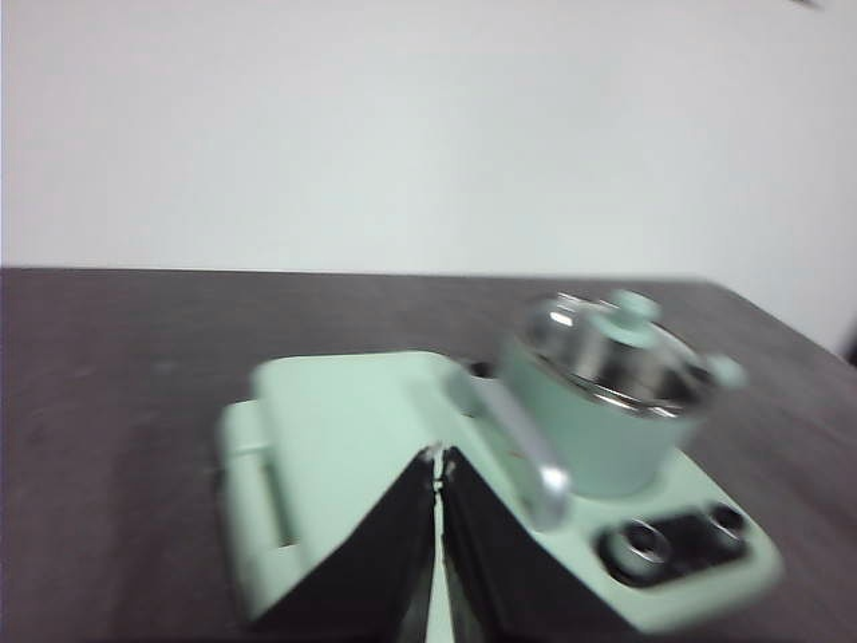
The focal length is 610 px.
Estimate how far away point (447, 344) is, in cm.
71.0
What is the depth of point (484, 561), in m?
0.079
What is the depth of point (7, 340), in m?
0.539
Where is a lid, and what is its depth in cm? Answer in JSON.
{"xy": [608, 348], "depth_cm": 47.0}
